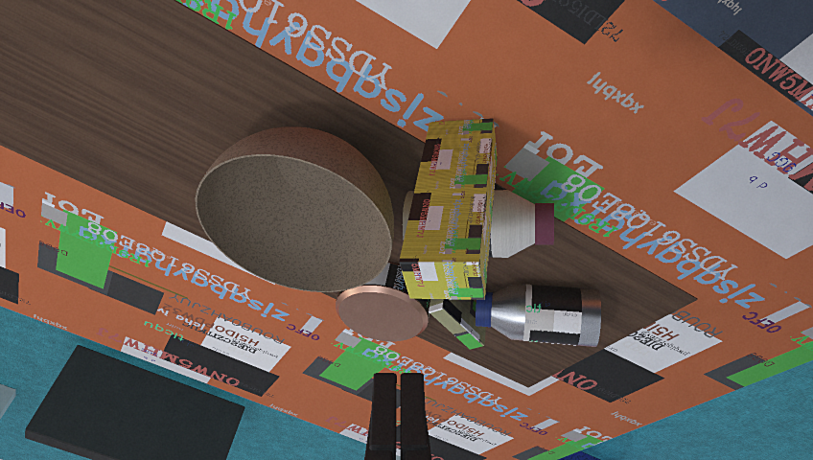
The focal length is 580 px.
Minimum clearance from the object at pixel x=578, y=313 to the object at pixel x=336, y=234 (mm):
108
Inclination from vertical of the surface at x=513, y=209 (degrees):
13
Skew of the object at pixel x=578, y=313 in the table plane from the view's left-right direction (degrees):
5
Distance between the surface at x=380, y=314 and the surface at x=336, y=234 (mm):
96
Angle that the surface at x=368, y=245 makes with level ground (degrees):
66
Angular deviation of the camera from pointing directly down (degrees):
48
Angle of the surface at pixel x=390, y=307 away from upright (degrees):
90
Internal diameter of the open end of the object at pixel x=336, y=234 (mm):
134
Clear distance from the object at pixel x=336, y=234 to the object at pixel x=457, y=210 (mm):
23
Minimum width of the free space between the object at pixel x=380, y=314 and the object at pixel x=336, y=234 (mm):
48
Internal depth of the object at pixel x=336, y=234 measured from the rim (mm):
65
